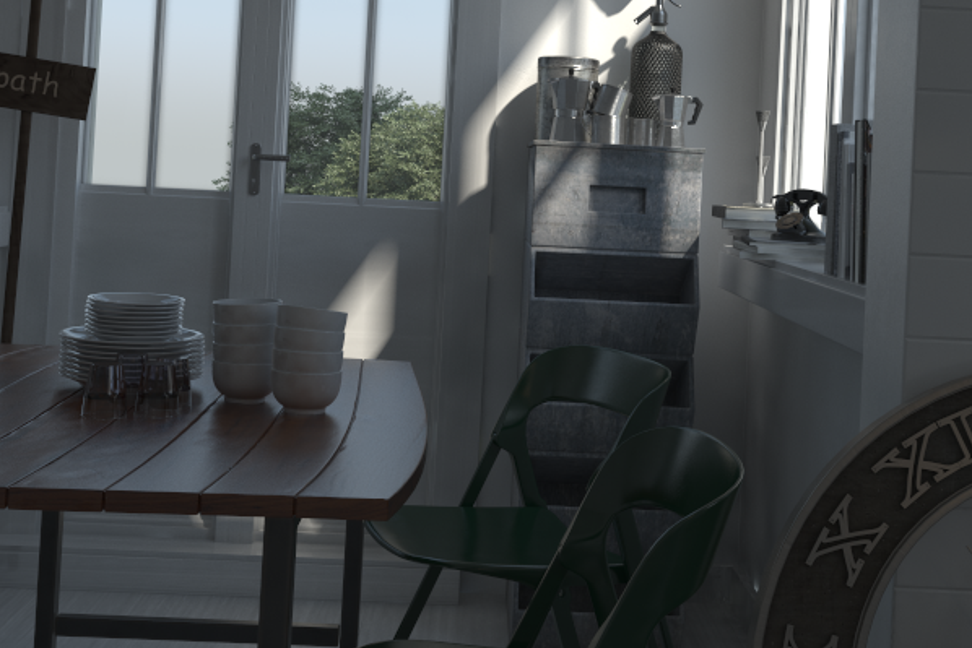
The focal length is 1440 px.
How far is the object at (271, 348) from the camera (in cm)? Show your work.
Edges: (212, 355), (342, 355)
Physical span ≈ 26.5 cm
Span in the image = 342 - 212 = 130 px
Distance = focal length * physical span / span in the image = 1440 * 26.5 / 130 = 293.5 cm
